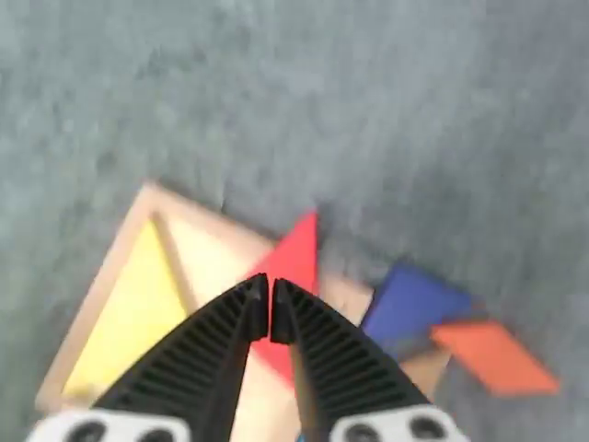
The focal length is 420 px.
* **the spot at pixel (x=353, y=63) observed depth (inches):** 7.9
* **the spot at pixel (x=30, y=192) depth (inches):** 8.1
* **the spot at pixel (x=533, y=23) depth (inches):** 7.8
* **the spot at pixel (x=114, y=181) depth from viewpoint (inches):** 8.0
